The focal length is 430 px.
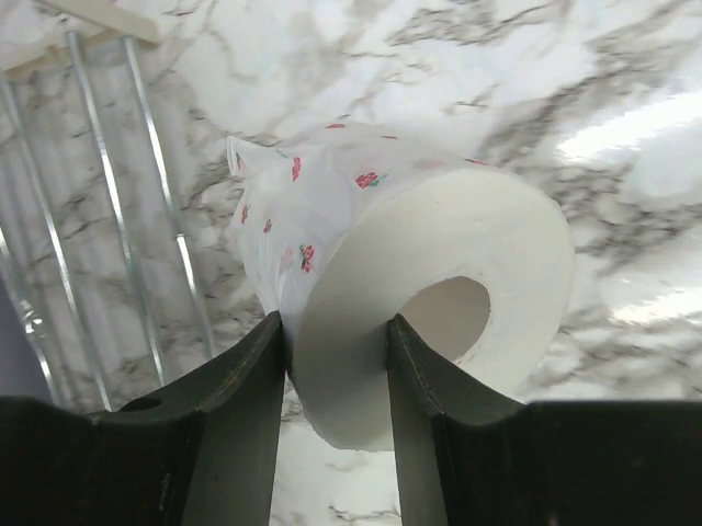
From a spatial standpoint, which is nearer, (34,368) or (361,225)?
(361,225)

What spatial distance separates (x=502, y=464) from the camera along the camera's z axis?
4.3 centimetres

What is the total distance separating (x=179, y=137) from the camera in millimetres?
321

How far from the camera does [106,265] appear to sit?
362mm

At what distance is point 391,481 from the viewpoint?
331mm

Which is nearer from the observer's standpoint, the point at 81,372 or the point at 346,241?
the point at 346,241

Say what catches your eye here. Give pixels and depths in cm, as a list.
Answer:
- dotted roll (405, 253): 12.4 cm

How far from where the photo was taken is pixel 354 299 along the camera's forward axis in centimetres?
12.5

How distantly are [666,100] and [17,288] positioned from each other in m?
0.52

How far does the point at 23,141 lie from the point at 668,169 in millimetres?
442

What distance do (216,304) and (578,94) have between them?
0.29 meters

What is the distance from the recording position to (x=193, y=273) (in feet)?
1.11

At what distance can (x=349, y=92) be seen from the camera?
11.14 inches

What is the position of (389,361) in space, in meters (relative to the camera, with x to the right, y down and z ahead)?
(0.011, 0.027, 0.125)

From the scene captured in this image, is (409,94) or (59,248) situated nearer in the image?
(409,94)

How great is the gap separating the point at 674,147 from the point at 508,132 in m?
0.09

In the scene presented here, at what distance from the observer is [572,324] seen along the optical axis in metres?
0.28

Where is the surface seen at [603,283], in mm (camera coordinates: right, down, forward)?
(155, 9, 265)
